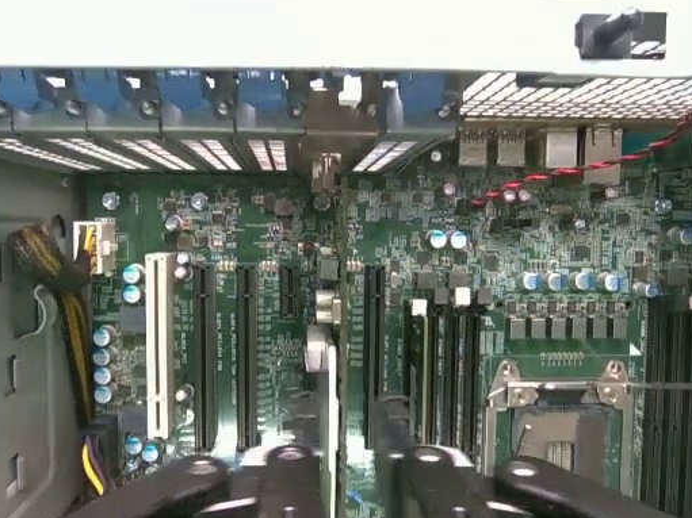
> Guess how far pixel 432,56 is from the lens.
4.3 inches.
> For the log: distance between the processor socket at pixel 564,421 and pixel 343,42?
9.3 inches.
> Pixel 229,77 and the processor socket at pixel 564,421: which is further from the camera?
The processor socket at pixel 564,421.
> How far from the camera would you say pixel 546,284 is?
10.5 inches.
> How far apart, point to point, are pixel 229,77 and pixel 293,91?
0.7 inches.
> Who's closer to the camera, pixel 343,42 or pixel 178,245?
Pixel 343,42.
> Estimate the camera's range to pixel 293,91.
5.7 inches.
